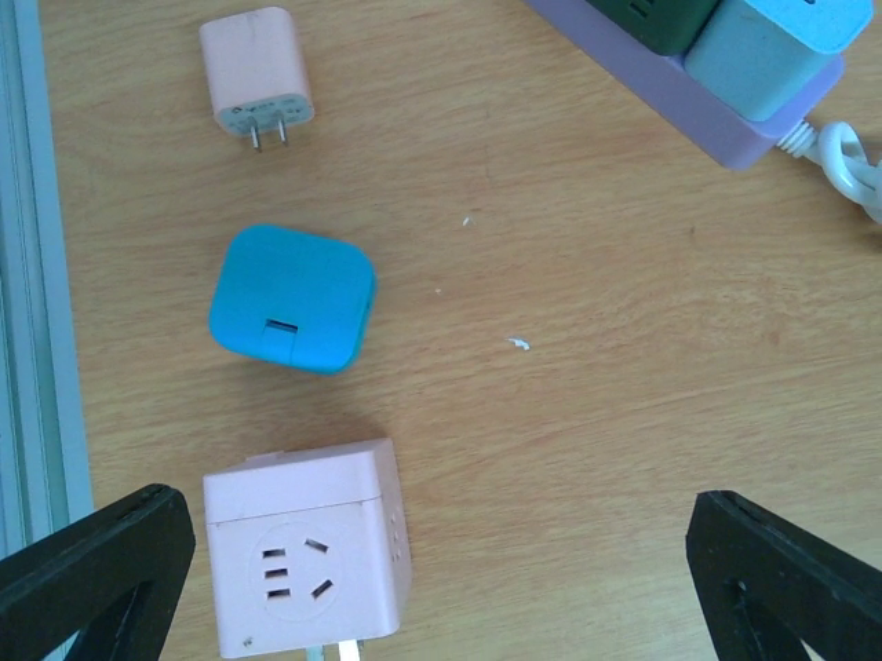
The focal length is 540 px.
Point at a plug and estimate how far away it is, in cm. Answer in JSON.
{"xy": [258, 83], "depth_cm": 23.1}
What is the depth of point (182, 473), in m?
0.239
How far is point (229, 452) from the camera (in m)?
0.239
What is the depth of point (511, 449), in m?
0.233
